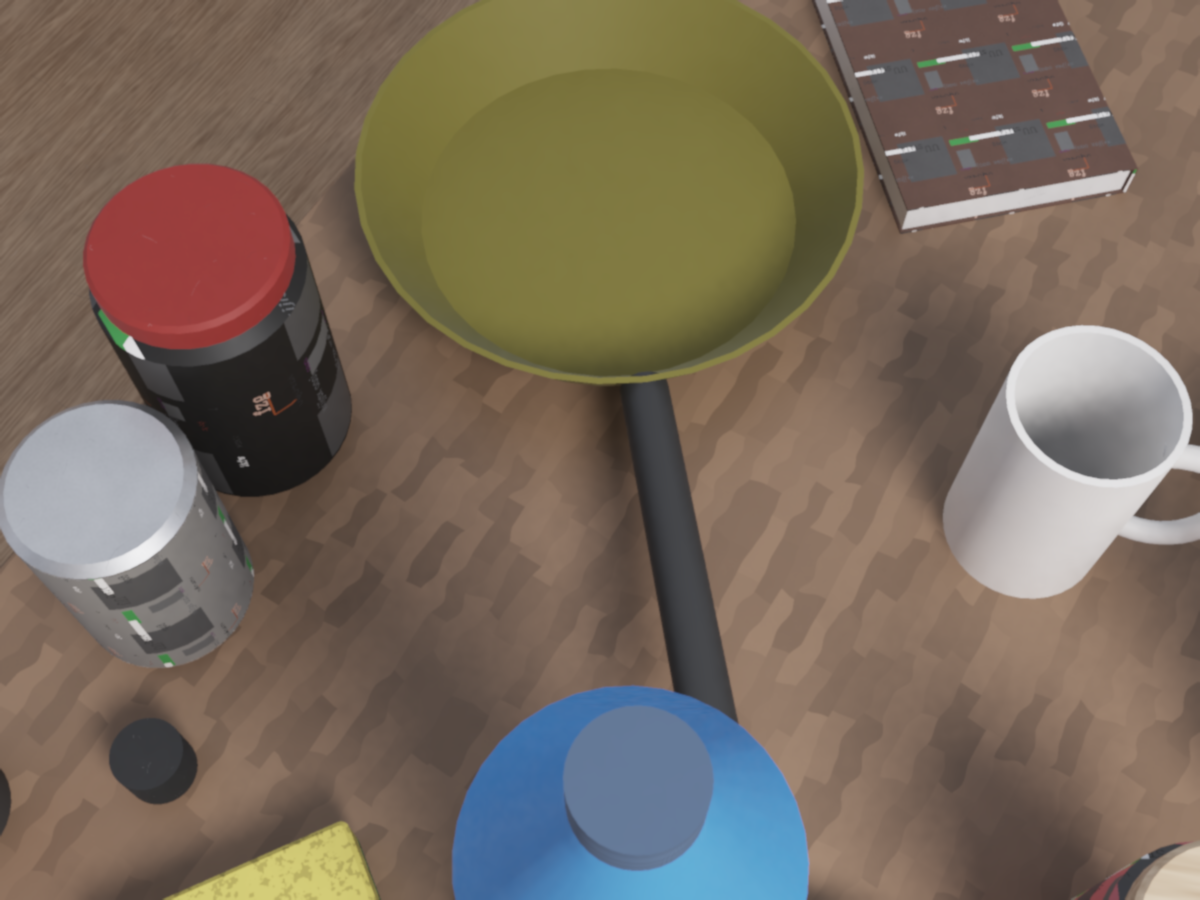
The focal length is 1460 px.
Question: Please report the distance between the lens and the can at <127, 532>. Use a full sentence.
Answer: From the look of it, the can at <127, 532> is 53.3 cm from the camera.

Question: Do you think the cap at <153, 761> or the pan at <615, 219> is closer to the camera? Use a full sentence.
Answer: Comparing the cap at <153, 761> and the pan at <615, 219>, the smaller distance from the camera belongs to the cap.

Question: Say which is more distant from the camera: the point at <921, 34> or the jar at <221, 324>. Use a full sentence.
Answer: Between the point at <921, 34> and the jar at <221, 324>, the more distant from the lens is the point at <921, 34>.

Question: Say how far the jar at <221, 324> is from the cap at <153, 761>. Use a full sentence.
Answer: Between the jar at <221, 324> and the cap at <153, 761>, the distance is 18.0 cm.

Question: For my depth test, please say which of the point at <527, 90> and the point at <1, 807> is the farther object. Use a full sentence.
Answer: Of the two, the point at <527, 90> and the point at <1, 807>, the farther is the point at <527, 90>.

